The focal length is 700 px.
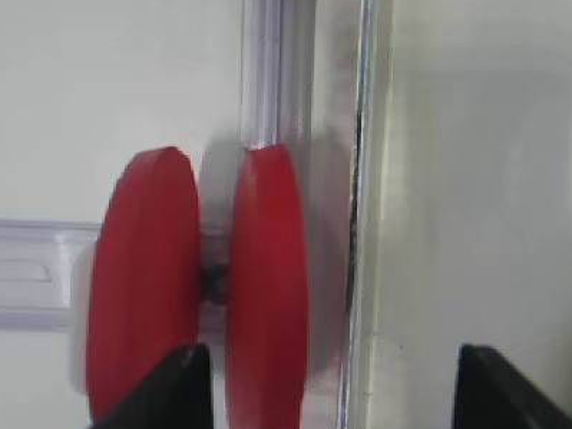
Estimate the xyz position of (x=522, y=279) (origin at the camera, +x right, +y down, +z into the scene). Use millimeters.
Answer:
(74, 20, 217)

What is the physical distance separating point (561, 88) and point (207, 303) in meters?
0.128

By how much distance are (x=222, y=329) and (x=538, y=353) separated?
10.0cm

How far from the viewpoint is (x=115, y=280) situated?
0.155 meters

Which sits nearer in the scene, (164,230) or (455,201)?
(164,230)

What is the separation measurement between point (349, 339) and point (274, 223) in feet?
0.249

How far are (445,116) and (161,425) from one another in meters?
0.150

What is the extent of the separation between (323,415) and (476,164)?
94 mm

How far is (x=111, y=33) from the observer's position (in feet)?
0.723

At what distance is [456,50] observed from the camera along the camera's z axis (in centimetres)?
21.2

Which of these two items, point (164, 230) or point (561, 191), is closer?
point (164, 230)

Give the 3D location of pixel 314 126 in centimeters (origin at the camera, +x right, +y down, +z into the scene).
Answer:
(0.9, -2.7, 21.8)

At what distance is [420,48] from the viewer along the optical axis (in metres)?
0.213

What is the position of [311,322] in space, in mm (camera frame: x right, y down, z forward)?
(8, 34, 224)

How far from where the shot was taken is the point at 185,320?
0.197 meters

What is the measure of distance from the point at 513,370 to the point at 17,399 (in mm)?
181

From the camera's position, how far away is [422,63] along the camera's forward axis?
8.39 inches

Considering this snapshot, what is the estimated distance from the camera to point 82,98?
22.3cm

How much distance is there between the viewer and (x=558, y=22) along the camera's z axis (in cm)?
20.8

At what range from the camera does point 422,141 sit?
21.6 cm

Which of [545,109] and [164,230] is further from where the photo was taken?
[545,109]
